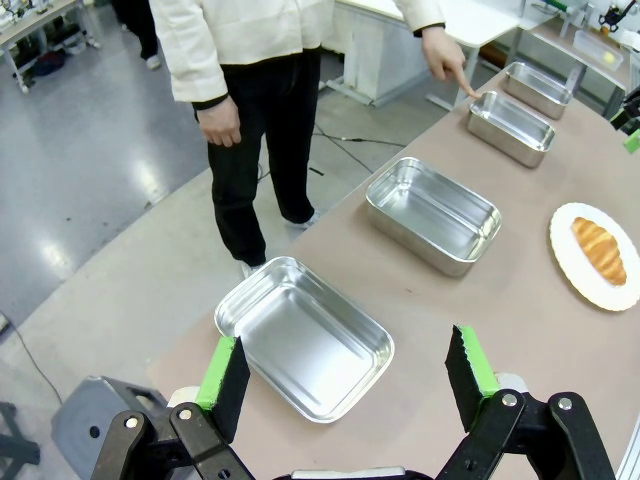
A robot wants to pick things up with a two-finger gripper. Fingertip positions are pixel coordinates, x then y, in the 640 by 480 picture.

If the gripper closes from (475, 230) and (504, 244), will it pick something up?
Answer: Yes

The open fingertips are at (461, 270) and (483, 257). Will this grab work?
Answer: No

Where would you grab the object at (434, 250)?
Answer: [[471, 237], [499, 252]]

